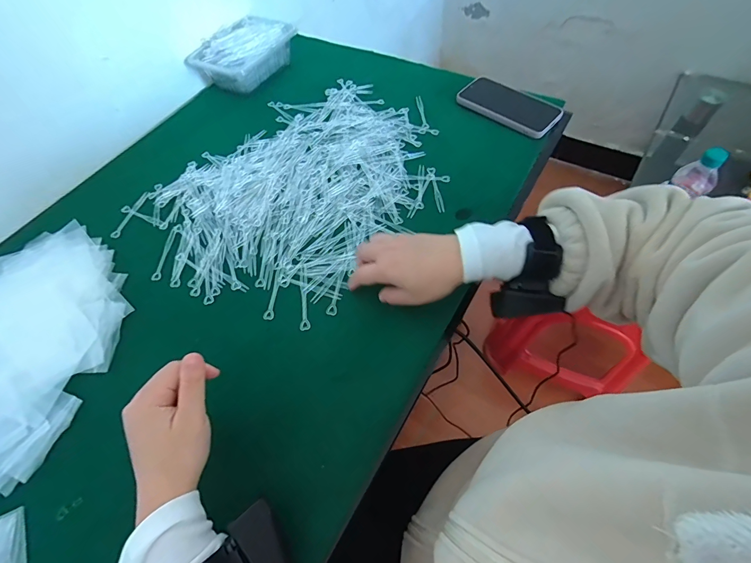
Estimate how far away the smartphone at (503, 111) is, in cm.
59.5
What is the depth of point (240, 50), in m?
0.646
